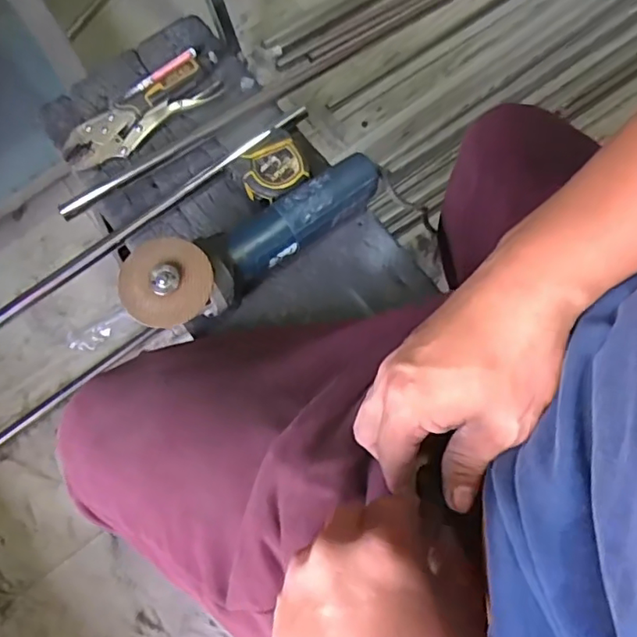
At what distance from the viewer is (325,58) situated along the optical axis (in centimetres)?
117.1

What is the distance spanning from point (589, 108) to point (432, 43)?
1.104 ft

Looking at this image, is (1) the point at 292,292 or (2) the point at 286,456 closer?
(2) the point at 286,456

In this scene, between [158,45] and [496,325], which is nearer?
[496,325]

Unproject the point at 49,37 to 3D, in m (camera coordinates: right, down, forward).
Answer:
(-0.357, -0.373, 0.769)

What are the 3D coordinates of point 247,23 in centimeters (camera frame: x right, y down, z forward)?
(-14.6, -60.4, 118.8)

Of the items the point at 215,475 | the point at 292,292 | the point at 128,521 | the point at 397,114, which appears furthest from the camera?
the point at 397,114

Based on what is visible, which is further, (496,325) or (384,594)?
(496,325)

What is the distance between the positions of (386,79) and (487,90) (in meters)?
0.200

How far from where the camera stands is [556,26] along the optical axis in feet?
3.826

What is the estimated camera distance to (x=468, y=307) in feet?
1.011

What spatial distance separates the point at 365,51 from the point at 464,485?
104.9cm

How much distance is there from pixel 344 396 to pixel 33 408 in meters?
0.744

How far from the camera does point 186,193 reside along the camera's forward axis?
0.674m

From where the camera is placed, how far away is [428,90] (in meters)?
1.161

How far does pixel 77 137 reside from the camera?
26.81 inches

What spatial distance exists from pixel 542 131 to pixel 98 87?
0.538m

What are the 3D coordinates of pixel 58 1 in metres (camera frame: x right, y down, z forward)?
(-0.545, -0.663, 1.212)

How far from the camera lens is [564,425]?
0.278m

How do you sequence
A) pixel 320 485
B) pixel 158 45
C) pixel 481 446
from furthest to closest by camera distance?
pixel 158 45 → pixel 320 485 → pixel 481 446

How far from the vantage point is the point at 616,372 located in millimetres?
257

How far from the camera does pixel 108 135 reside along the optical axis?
684 millimetres

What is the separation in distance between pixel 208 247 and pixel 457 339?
347mm
